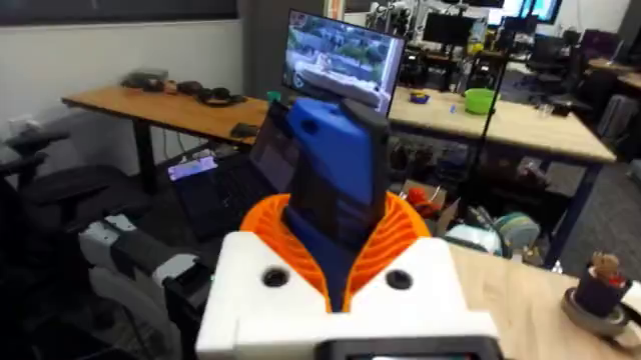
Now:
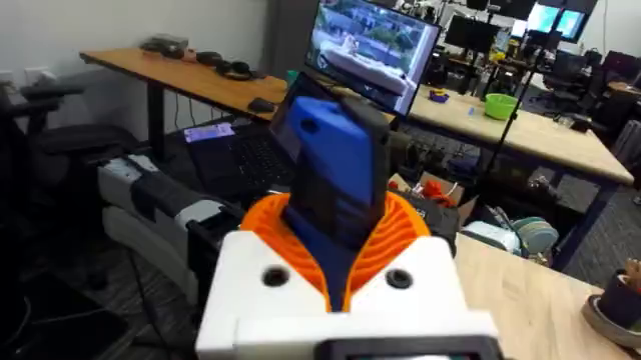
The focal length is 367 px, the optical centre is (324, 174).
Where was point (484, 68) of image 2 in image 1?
[464, 60]
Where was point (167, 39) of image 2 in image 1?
[147, 73]
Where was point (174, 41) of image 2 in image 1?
[154, 74]
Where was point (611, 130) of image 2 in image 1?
[595, 108]
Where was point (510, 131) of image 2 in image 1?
[491, 126]
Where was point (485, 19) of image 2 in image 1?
[459, 13]
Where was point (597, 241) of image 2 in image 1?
[593, 219]
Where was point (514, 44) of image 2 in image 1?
[491, 33]
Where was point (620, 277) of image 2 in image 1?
[590, 269]
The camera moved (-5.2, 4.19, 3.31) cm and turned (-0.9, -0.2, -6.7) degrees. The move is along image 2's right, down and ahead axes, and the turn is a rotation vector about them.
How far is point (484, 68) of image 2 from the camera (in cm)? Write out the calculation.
In image 1: (464, 60)
Lens distortion: small
With the camera's turn undone = (464, 60) rotated by (0.9, 0.2, 6.7) degrees = (479, 71)
Parallax in x = 479 − 484 = -5 px, too small to triangulate
Depth by eye ≈ 477.9 cm
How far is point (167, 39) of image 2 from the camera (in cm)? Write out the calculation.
In image 1: (147, 73)
Lens distortion: small
With the camera's turn undone = (147, 73) rotated by (0.9, 0.2, 6.7) degrees = (161, 47)
Parallax in y = 47 − 39 = 8 px, too small to triangulate
Depth by eye ≈ 226.6 cm
